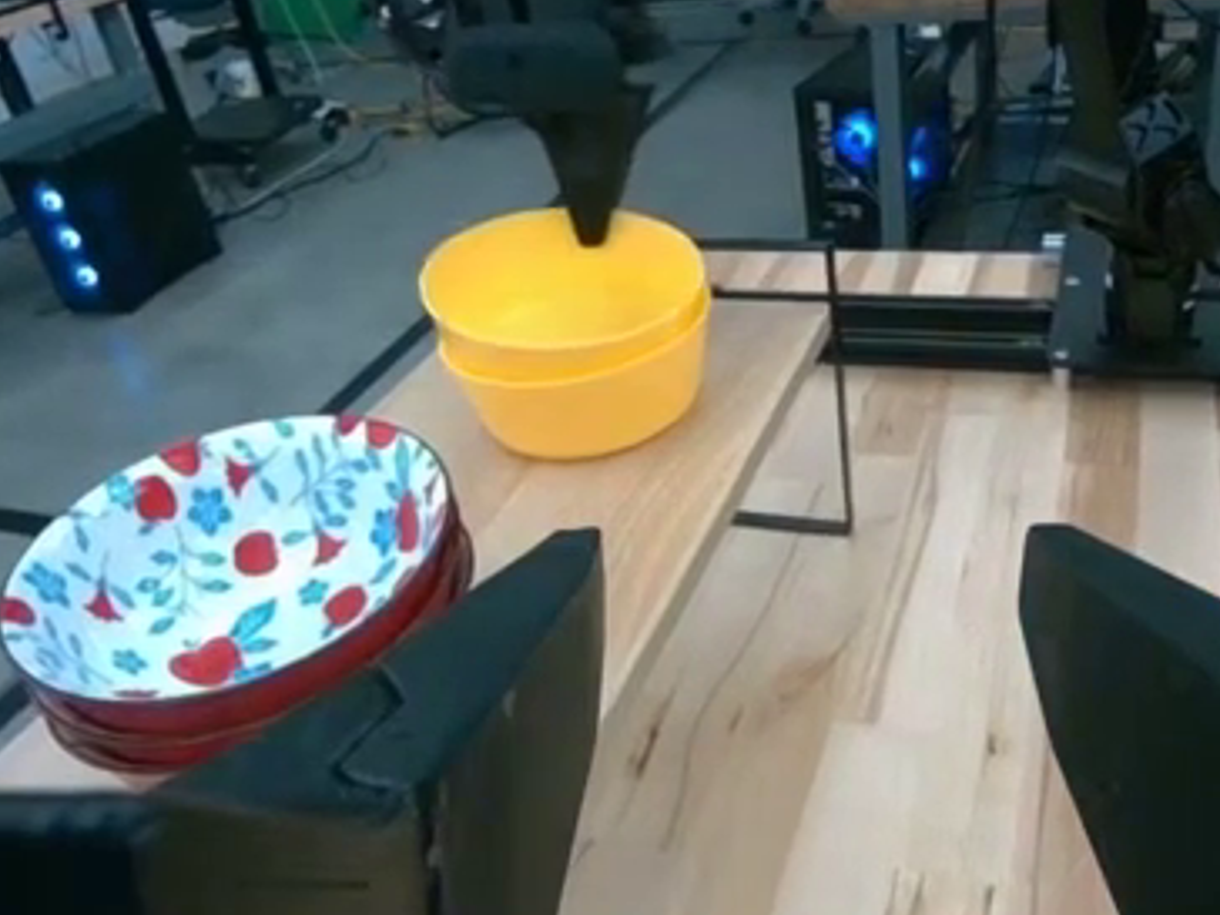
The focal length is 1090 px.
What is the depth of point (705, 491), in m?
0.43
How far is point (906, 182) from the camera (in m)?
2.21
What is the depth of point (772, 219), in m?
3.17
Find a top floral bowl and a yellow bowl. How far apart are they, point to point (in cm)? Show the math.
Top floral bowl: at (192, 588), depth ~ 33.7 cm
Yellow bowl: at (571, 417), depth ~ 43.7 cm
Offset in the image plane ~ 11.6 cm
Depth offset = 43.7 - 33.7 = 10.0 cm
Distance = sqrt(offset in the image plane**2 + depth offset**2) = sqrt(11.6**2 + 10.0**2) = 15.3 cm
